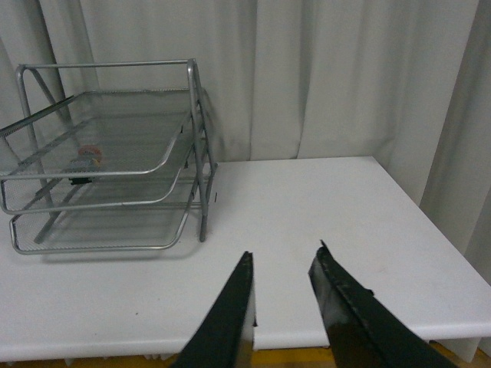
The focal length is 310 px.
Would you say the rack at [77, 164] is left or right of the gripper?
Left
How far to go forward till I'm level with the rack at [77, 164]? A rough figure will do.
321 millimeters
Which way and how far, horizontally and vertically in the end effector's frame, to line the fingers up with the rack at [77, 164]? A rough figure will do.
Left by 253 millimeters, down by 122 millimeters
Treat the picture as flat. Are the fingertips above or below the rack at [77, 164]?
Below
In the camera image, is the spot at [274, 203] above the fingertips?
Yes
